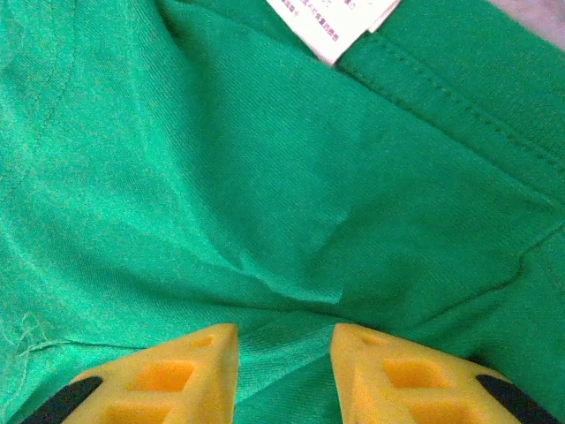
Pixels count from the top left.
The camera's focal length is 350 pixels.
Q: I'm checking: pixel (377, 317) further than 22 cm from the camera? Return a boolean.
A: false
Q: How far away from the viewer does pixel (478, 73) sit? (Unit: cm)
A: Around 7.2 cm.
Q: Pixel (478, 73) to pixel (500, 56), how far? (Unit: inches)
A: ~0.2 in
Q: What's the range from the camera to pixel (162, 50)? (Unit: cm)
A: Around 9.9 cm.
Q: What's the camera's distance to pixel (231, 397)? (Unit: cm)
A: Estimated at 8.3 cm.
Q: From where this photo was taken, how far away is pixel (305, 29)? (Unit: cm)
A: It's 8.5 cm away.
